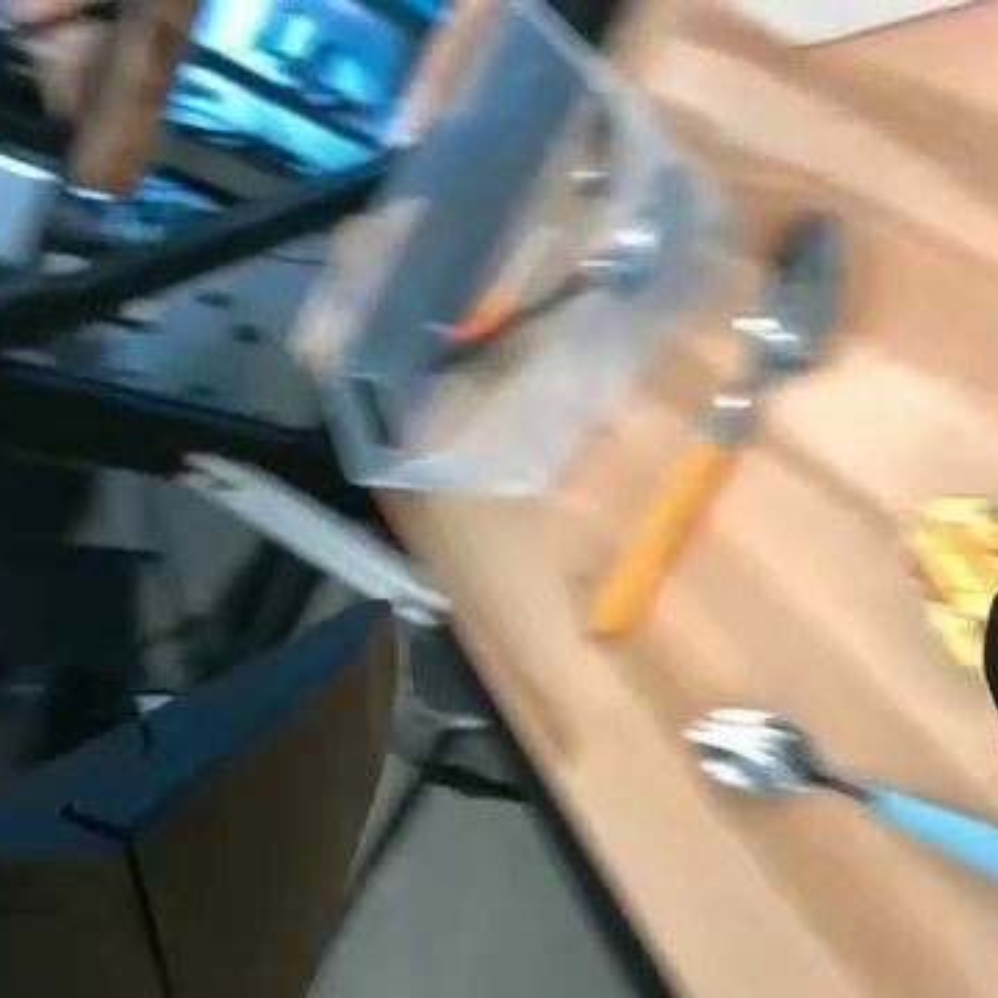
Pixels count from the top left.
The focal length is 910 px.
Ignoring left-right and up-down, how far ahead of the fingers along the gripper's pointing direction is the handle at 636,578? about 245 mm
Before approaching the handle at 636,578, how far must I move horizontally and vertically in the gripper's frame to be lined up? 7 mm left, 110 mm down
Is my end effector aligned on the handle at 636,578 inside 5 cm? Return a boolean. false
